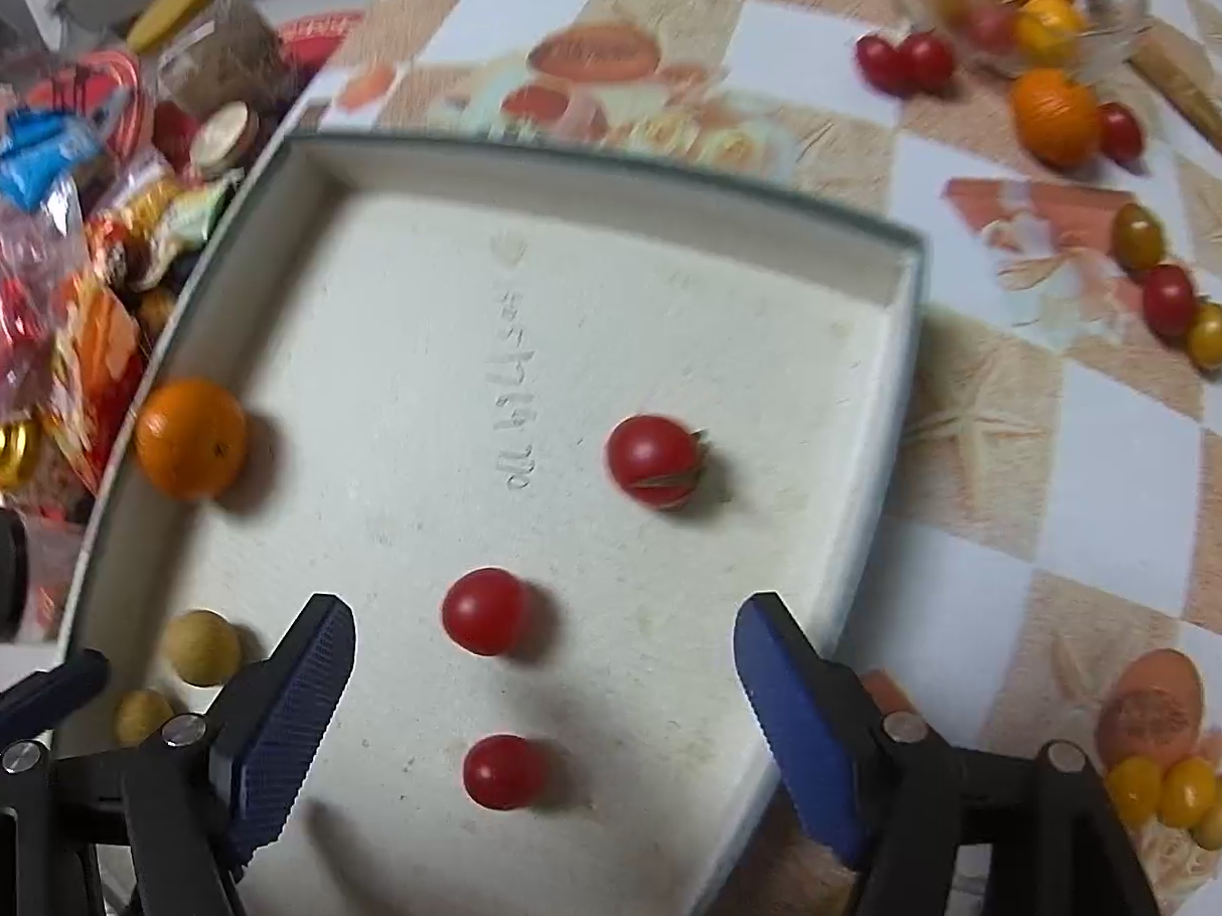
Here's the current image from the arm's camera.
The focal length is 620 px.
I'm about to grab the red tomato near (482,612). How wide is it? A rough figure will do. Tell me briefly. 2 cm, roughly.
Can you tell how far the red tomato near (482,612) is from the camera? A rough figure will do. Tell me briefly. 14 cm or so.
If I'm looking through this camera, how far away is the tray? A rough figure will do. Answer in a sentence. The depth is 20 cm.
